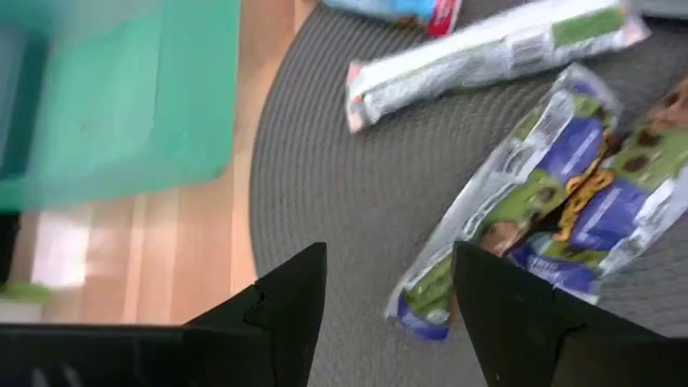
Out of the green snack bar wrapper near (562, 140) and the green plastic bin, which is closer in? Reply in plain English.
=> That would be the green snack bar wrapper.
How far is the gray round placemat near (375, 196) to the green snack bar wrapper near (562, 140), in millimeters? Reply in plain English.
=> Roughly 91 mm in a straight line.
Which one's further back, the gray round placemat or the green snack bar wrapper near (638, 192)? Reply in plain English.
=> The gray round placemat is further away.
